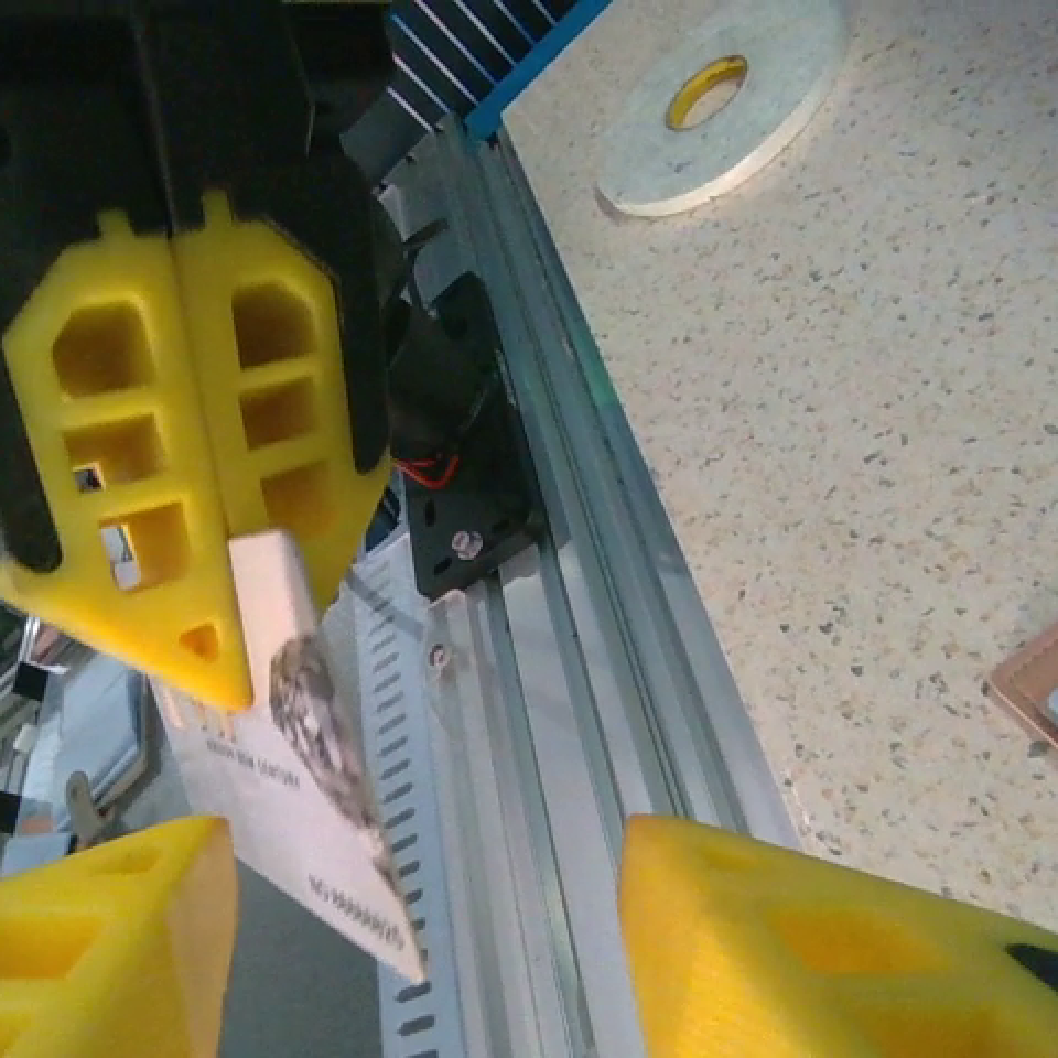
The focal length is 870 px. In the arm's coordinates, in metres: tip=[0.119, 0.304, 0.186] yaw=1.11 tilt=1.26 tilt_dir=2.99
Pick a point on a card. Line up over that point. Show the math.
Card: pixel (311, 761)
Spot straight below the gripper: (969, 1046)
Gap right in the image: about -0.016 m
Gap up in the image: about 0.014 m
Image right, in the arm's axes = (cos(yaw), sin(yaw)) = (cos(1.11), sin(1.11)) = (0.445, 0.896)
Image up, in the arm's axes = (-sin(yaw), cos(yaw)) = (-0.896, 0.445)
Move = gap right * image right + gap up * image up = -0.016 * (0.445, 0.896) + 0.014 * (-0.896, 0.445) = (-0.020, -0.008) m
Target = tip + move = (0.119, 0.304) + (-0.020, -0.008) = (0.099, 0.296) m
Distance to move = sqrt((-0.020)^2 + (-0.008)^2) = 0.022 m
Lined up before the move (within 0.02 m)? 0.022 >= 0.02, so no
